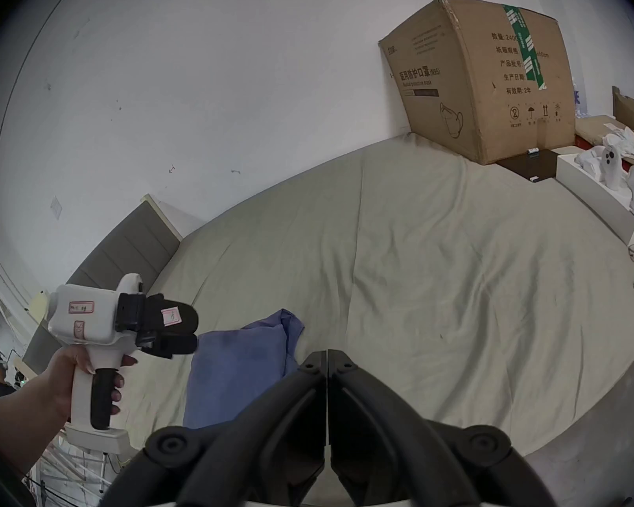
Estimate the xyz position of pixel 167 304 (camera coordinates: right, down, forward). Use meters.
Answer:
(-0.165, 0.055, 0.207)

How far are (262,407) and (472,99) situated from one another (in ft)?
2.334

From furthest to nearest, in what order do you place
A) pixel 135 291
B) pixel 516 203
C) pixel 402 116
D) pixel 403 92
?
pixel 402 116
pixel 403 92
pixel 516 203
pixel 135 291

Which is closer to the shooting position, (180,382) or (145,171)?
(180,382)

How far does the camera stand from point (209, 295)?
0.572 meters

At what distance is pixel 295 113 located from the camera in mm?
930

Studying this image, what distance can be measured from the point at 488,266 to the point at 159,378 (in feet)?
2.409

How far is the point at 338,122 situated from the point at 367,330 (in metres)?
0.993

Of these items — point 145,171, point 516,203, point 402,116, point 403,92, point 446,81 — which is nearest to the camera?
point 516,203

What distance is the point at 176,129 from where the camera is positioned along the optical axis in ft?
3.012

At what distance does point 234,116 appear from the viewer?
36.27 inches

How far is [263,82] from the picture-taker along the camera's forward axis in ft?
2.713

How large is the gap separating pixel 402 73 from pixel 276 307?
1.015 metres

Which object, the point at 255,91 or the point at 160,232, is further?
the point at 160,232

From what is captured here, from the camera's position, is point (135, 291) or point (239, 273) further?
point (239, 273)

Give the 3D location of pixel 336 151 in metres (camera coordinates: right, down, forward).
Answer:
(0.095, -0.513, 1.049)

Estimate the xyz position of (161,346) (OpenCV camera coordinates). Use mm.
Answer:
(-189, 110, 212)

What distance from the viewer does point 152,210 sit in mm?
1112

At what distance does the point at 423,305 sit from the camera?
0.973 ft

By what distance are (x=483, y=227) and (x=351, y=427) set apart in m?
0.425

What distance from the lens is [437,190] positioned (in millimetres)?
489

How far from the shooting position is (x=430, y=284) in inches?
12.45

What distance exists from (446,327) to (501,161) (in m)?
0.569
